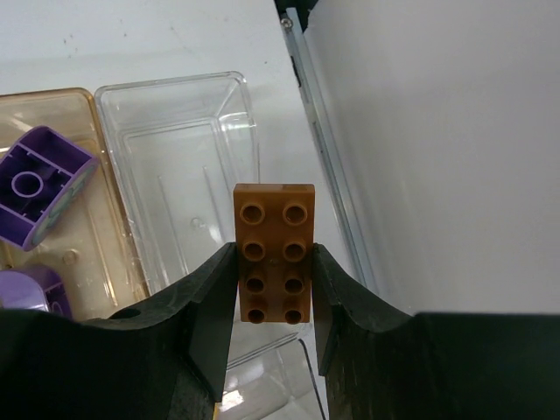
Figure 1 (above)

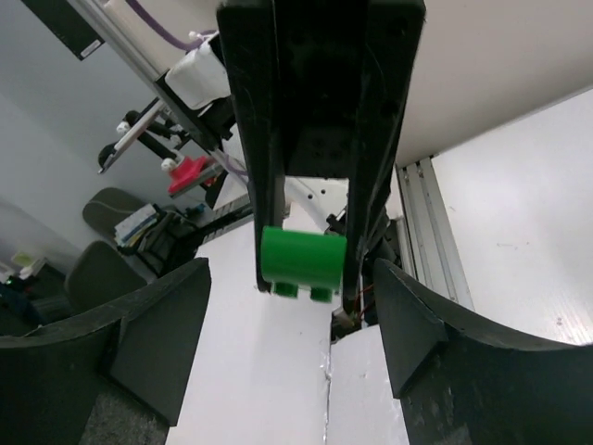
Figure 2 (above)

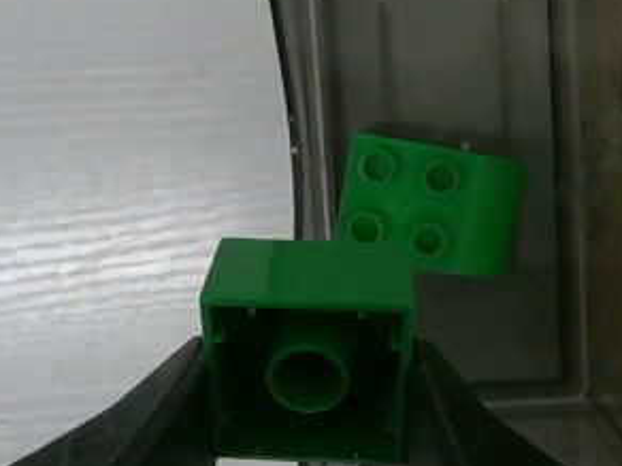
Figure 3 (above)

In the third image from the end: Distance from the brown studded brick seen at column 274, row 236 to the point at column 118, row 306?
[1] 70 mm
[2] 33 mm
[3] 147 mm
3
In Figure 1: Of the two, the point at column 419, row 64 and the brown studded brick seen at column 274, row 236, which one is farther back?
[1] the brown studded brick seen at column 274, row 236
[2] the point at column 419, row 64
2
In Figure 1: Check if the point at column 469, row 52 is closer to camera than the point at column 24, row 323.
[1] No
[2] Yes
1
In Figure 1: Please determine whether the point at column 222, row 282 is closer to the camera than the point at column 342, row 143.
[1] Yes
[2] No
1
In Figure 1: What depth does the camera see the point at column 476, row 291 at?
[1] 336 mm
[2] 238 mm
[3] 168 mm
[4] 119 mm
2
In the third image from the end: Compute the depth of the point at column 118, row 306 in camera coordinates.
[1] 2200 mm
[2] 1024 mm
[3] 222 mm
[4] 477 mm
3
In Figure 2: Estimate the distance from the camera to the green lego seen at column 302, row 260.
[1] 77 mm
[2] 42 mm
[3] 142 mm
3
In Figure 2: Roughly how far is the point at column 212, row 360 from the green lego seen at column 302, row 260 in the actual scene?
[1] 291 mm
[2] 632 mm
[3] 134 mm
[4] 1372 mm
2
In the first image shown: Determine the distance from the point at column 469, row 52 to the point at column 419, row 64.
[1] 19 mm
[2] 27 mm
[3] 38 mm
3
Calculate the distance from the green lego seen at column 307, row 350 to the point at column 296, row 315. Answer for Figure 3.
8 mm
